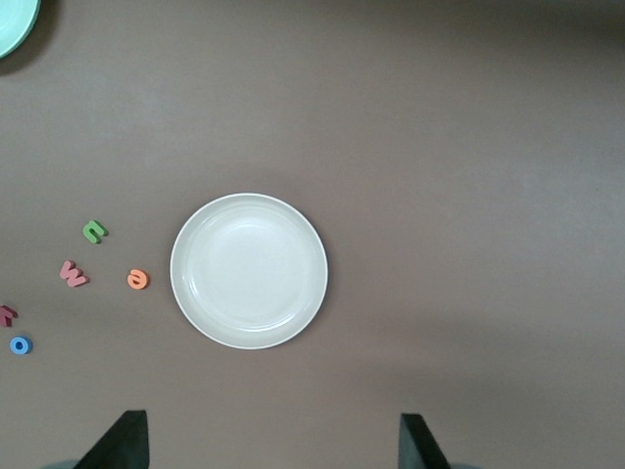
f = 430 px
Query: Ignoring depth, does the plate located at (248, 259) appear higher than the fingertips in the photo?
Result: Yes.
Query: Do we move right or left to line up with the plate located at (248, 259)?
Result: Going by the photo, left.
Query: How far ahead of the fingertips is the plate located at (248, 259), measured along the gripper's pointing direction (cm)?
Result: Approx. 39.6 cm.
